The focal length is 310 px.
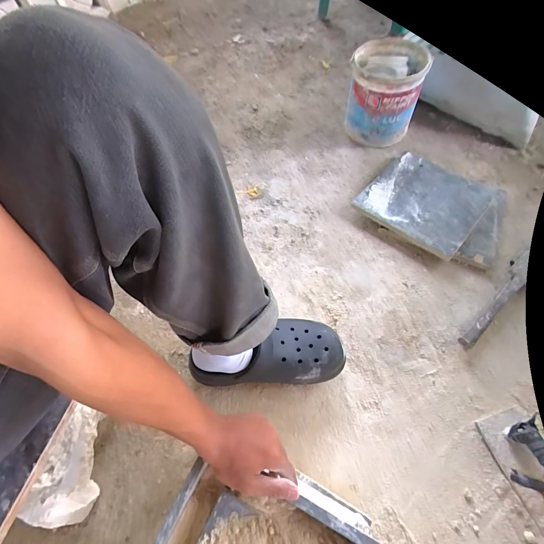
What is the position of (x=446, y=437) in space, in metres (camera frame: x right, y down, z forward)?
(0.299, 0.282, 0.533)

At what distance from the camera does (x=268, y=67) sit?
116.0 centimetres

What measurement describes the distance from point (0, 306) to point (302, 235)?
0.627m

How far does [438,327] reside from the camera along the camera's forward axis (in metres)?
0.624

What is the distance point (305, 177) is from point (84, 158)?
0.752 m

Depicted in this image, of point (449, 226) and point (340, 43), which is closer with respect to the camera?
point (449, 226)

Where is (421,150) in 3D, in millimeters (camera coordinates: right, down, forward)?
(433, -354, 905)

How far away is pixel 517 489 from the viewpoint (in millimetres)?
486

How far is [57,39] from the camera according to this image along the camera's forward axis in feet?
0.476

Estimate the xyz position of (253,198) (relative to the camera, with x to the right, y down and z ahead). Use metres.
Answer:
(-0.050, -0.193, 0.815)

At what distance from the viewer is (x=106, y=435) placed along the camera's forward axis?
0.559m

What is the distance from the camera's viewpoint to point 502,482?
0.497 m

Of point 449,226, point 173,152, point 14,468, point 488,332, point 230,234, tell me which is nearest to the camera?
point 173,152

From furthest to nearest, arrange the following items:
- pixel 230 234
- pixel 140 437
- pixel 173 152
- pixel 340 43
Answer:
pixel 340 43 > pixel 140 437 > pixel 230 234 > pixel 173 152

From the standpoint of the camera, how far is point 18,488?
375 millimetres

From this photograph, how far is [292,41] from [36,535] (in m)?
1.662

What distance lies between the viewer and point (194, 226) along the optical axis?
0.256 m

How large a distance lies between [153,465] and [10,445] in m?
0.262

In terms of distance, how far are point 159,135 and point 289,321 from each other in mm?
440

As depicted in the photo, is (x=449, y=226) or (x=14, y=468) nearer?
(x=14, y=468)

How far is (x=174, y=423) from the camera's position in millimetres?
301

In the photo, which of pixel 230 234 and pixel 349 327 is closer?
pixel 230 234

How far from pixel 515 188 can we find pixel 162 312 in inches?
36.75
